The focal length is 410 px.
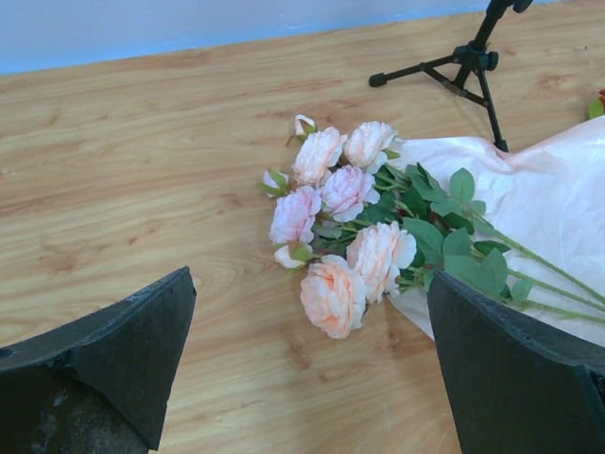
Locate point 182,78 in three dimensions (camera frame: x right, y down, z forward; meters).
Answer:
(-0.154, -0.192, 0.532)

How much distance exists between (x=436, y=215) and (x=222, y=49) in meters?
0.36

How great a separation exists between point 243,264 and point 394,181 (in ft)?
0.59

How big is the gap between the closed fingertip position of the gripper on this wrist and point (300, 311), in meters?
0.27

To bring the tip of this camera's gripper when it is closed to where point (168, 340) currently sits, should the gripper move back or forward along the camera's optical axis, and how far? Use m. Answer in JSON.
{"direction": "back", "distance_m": 0.027}

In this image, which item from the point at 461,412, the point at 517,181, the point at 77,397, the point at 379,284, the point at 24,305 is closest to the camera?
the point at 77,397

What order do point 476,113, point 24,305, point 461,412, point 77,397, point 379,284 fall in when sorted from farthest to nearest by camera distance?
point 476,113 → point 24,305 → point 379,284 → point 461,412 → point 77,397

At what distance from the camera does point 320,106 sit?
0.52 m

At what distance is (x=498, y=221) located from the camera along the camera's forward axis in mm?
448

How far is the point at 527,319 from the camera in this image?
0.322 ft

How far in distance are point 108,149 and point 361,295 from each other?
0.34 meters

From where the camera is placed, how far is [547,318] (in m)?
0.40

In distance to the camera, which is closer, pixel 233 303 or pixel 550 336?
pixel 550 336

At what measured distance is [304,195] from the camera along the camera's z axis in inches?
15.44

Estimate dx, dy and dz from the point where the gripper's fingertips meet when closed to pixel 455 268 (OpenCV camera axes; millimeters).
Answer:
(133, 18, 211)

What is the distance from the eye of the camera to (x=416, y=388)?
0.38 m

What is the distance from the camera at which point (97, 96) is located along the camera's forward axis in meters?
0.52

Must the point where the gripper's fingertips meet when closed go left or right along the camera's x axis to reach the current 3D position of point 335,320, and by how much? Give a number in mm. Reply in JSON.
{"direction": "right", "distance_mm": 26}

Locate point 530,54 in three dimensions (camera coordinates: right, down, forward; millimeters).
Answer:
(324, -245, 566)

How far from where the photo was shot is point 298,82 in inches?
20.97

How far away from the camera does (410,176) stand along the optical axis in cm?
43.9

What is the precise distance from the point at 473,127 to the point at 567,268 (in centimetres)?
20.2

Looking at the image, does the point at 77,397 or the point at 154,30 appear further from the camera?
the point at 154,30

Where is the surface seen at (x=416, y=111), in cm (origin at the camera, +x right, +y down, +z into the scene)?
(14.6, -14.8, 51.8)

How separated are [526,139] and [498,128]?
54 mm

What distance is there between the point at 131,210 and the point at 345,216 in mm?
234

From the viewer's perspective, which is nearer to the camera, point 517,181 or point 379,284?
point 379,284
